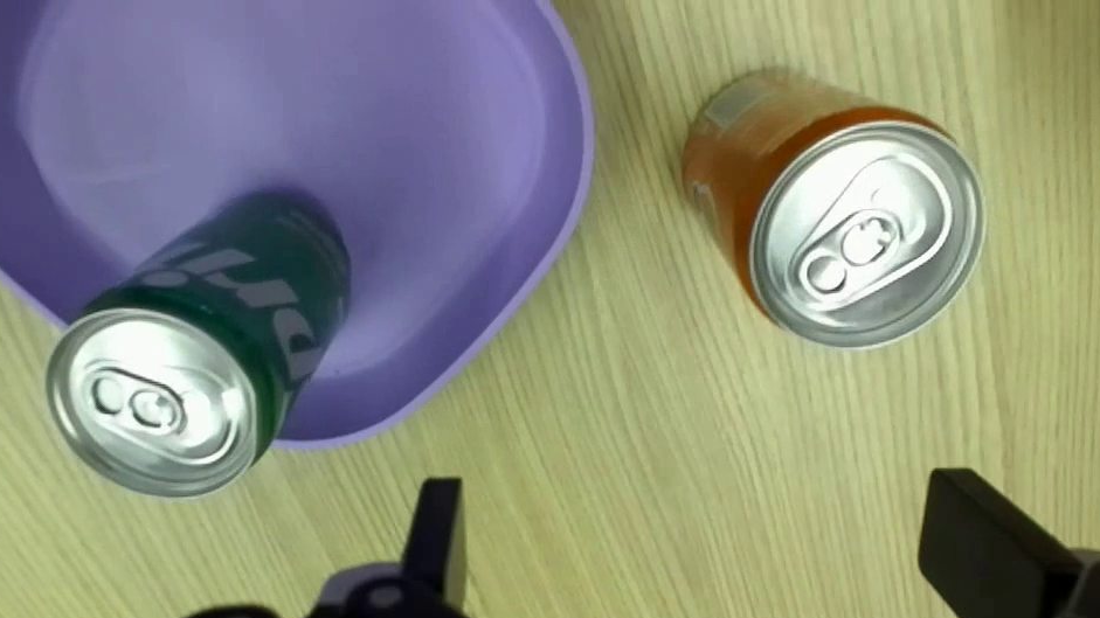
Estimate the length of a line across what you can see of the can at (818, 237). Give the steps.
Real size ≈ 5.4 cm
Edge pixels: (786, 328), (867, 100)
Size in pixels = √((867 - 786)² + (328 - 100)²) = 242 px
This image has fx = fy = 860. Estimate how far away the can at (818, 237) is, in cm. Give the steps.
Depth = focal length · real size / size in pixels = 860 · 5.4 / 242 = 19.2 cm
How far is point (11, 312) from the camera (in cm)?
31.8
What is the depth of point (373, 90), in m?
0.28
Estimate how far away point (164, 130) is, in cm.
28.6
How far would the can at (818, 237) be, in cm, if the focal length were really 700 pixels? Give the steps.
Depth = focal length · real size / size in pixels = 700 · 5.4 / 242 = 15.6 cm
